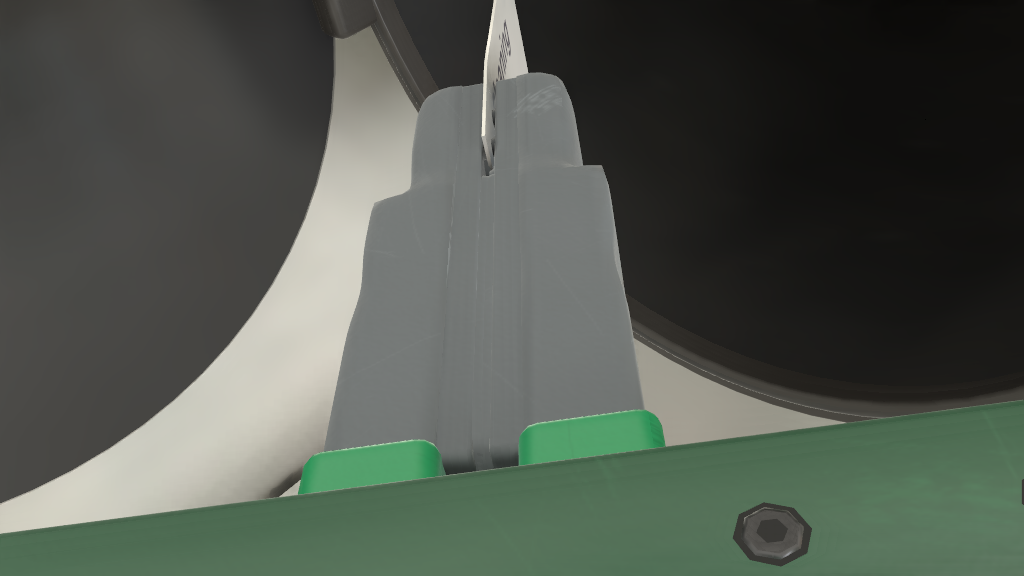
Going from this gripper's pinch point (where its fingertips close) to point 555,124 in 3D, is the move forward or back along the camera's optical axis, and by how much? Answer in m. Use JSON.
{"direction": "back", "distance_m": 0.023}

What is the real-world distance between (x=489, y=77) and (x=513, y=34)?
38 millimetres

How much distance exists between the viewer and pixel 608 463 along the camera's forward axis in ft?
0.22

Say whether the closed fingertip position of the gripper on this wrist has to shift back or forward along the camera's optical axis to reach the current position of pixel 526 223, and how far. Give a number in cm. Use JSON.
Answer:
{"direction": "back", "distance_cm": 4.2}

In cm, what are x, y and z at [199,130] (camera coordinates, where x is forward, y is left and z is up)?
(27.8, 9.1, 4.6)

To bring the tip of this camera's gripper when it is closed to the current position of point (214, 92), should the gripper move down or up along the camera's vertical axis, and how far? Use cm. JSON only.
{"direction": "up", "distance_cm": 3.6}

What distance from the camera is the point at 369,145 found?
1.419ft

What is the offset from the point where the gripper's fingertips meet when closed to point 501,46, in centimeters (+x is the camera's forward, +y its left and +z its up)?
(0.7, 0.1, 2.0)

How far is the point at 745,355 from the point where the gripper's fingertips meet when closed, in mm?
139

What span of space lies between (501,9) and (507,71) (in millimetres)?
11

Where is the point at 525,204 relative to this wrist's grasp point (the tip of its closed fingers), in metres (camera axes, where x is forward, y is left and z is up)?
(-0.039, -0.002, -0.011)

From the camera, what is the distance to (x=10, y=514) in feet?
1.21

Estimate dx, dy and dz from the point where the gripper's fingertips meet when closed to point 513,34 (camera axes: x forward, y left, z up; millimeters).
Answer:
(24, -1, 26)

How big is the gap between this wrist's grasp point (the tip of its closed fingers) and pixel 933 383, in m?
0.13

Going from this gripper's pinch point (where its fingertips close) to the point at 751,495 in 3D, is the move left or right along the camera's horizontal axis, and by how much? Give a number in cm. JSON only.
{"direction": "right", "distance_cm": 1.7}

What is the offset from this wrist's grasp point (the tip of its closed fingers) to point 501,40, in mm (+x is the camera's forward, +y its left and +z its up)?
(8, 1, 21)

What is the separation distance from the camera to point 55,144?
0.831 ft

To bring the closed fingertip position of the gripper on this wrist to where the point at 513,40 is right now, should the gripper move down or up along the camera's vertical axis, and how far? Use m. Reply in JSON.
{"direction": "up", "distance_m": 0.025}

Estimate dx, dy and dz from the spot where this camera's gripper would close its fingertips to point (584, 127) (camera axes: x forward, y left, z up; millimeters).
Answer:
(171, -25, 34)
